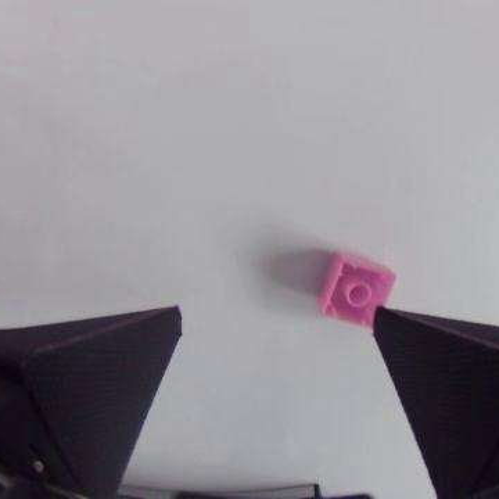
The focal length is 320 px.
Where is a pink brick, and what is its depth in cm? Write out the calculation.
Pixel: (355, 289)
Edges: (344, 320), (364, 259)
Apparent size = √((364 − 344)² + (320 − 259)²) = 64 px
Actual size ≈ 3.4 cm
Depth = focal length × actual size ÷ apparent size = 320 × 3.4 ÷ 64 = 17.0 cm
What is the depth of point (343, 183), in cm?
16.8
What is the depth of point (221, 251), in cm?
17.5
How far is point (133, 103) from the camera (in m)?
0.159
